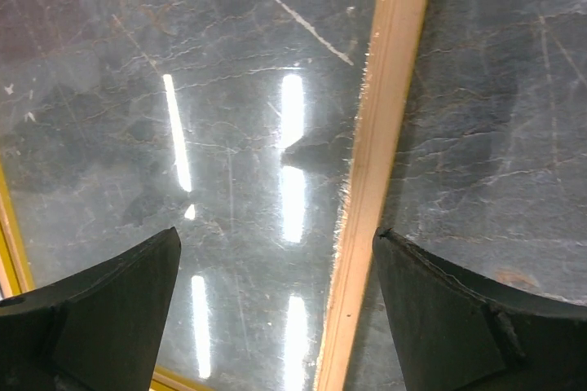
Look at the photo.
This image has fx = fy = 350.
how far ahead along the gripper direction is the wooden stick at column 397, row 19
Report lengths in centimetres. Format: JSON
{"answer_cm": 7.5}
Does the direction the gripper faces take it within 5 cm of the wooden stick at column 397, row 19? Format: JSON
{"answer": false}
